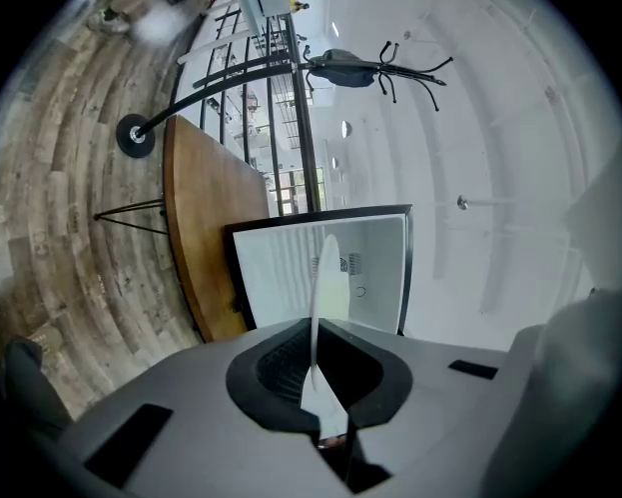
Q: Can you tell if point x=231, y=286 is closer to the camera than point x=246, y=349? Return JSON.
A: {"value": false}
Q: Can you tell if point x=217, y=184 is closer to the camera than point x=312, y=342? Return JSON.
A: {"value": false}
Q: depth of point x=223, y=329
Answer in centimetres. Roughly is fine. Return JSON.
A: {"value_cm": 41}
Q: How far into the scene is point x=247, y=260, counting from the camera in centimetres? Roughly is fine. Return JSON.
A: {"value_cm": 48}
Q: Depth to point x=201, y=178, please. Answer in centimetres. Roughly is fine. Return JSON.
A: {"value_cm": 37}
